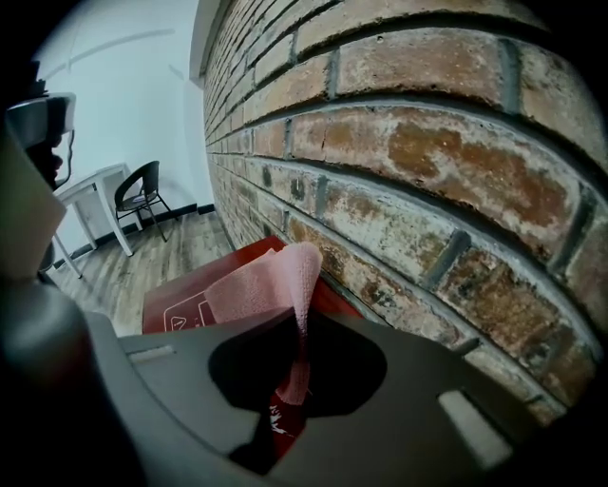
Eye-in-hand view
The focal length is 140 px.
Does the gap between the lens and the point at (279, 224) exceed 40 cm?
No.
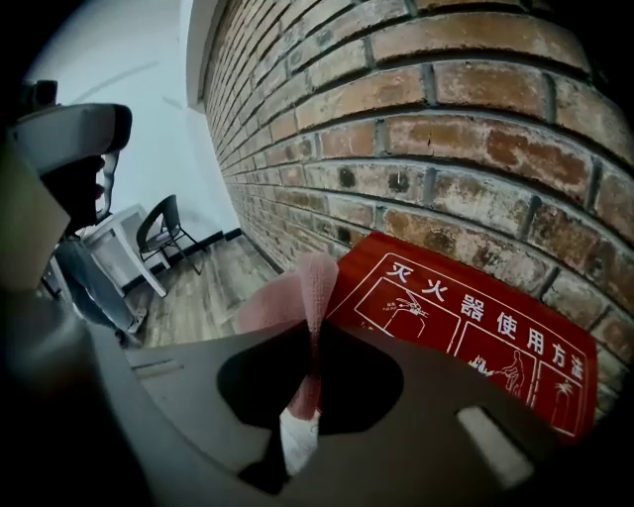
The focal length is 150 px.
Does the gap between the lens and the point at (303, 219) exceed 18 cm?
Yes.
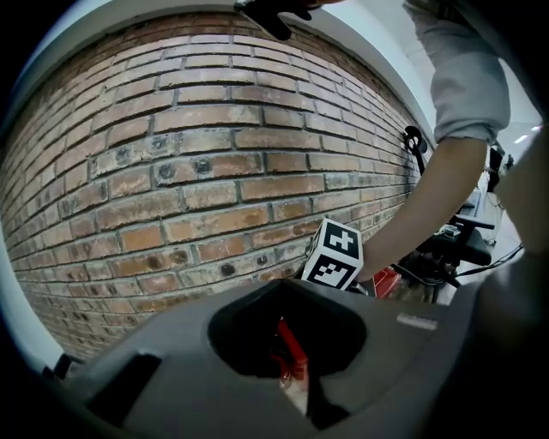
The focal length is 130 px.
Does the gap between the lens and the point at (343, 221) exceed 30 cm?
Yes.
